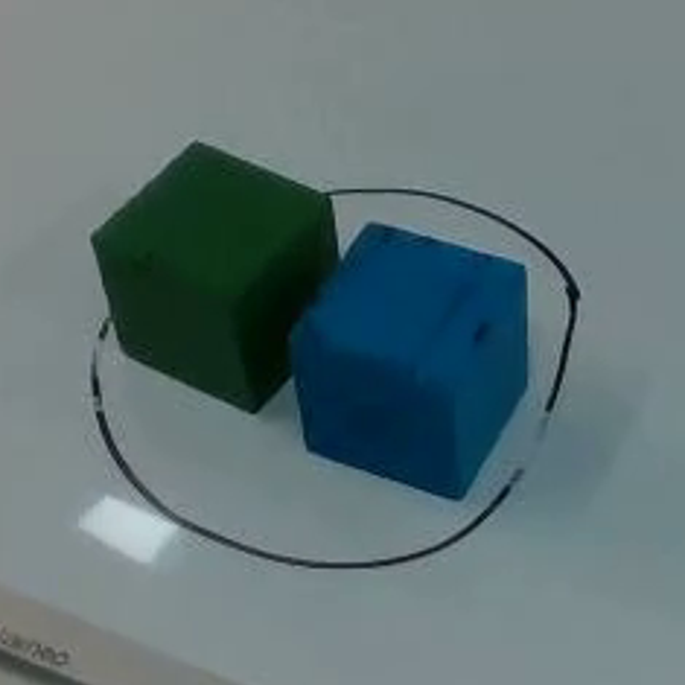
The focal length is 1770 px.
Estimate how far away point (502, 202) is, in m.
0.582
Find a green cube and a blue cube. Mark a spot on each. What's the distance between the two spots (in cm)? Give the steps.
Green cube: at (211, 272), depth ≈ 49.0 cm
Blue cube: at (406, 354), depth ≈ 46.2 cm
Difference in the image plane ≈ 6.0 cm
Depth difference = 49.0 - 46.2 = 2.8 cm
Distance = √(difference in the image plane² + depth difference²) = √(6.0² + 2.8²) = 6.6 cm
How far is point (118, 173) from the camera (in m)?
0.596
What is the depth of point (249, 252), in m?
0.494
